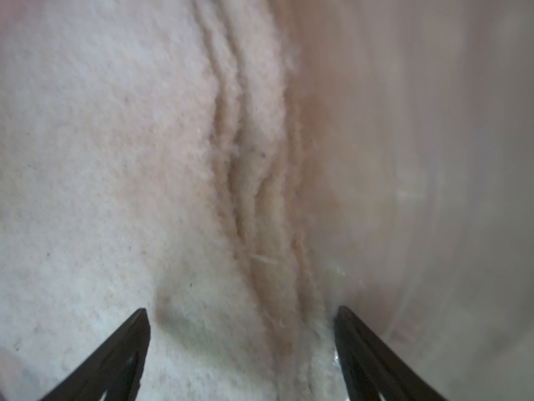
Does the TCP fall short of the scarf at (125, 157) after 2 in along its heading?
Nope

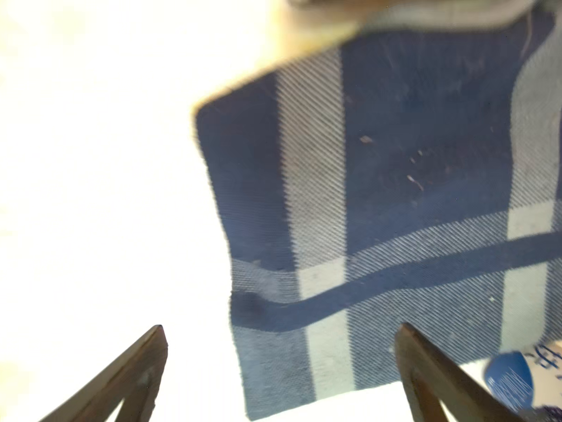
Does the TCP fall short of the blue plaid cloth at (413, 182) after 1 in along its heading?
Yep

